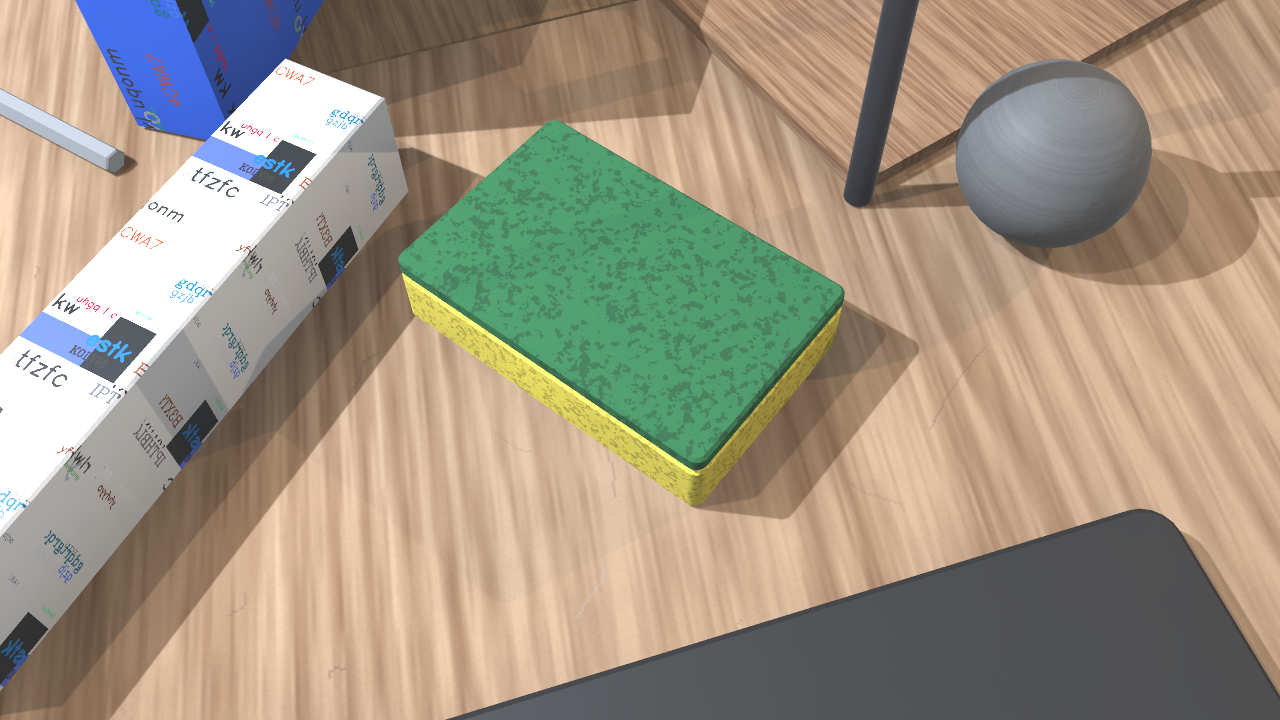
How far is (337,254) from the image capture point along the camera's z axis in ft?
1.232

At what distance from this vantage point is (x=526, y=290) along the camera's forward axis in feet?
1.130

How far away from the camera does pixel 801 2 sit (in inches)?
17.30

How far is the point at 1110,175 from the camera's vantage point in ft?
1.133

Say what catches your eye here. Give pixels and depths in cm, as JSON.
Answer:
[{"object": "sponge", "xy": [624, 306], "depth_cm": 34.1}]

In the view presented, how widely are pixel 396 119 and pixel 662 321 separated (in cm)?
14.1

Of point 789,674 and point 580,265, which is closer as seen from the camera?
point 789,674

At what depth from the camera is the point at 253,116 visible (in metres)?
0.360

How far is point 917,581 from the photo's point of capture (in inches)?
12.33

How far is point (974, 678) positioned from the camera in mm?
299

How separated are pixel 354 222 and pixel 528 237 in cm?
6.1

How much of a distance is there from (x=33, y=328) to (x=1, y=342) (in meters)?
0.062

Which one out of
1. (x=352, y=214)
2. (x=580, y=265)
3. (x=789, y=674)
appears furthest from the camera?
(x=352, y=214)

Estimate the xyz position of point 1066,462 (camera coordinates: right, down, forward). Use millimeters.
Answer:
(122, 29, 345)

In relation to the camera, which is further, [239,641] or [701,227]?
[701,227]

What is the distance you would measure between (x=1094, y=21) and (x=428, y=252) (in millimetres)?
255

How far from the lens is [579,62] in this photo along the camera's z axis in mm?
434

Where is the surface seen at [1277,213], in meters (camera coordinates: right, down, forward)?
(0.207, -0.048, 0.394)
